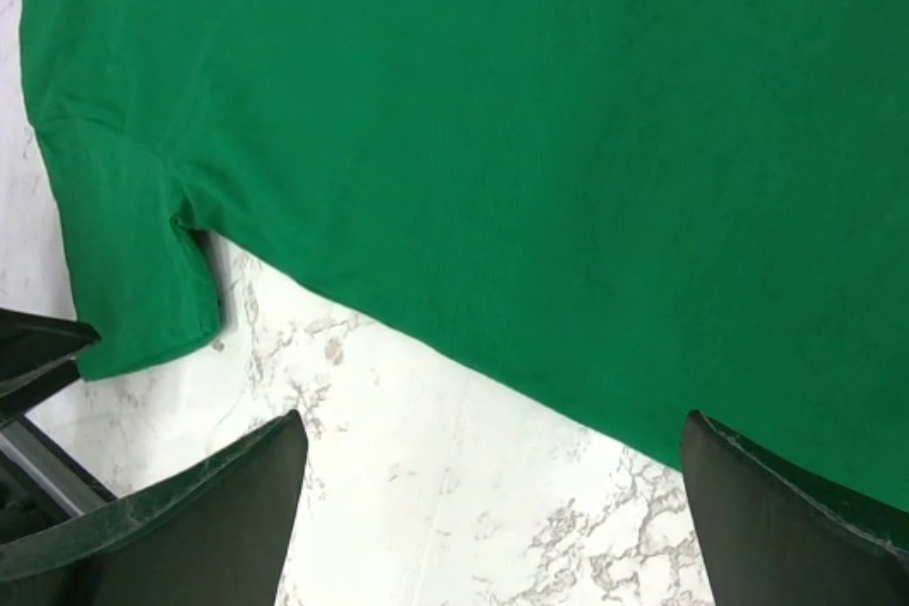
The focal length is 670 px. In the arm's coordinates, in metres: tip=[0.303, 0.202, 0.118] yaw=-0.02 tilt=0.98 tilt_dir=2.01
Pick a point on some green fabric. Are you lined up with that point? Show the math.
Green fabric: pixel (653, 172)
Spot straight below the gripper: (652, 393)
Gap right in the image: about 0.001 m
Gap up in the image: about 0.076 m
Image right, in the arm's axes = (cos(yaw), sin(yaw)) = (cos(-0.02), sin(-0.02)) = (1.000, -0.020)
Image up, in the arm's axes = (-sin(yaw), cos(yaw)) = (0.020, 1.000)
Move = gap right * image right + gap up * image up = 0.001 * (1.000, -0.020) + 0.076 * (0.020, 1.000) = (0.003, 0.076) m
Goal = tip + move = (0.303, 0.202) + (0.003, 0.076) = (0.306, 0.278) m
Length of the move = sqrt(0.003^2 + 0.076^2) = 0.076 m
Lined up (within 0.02 m)? 0.076 >= 0.02, so no
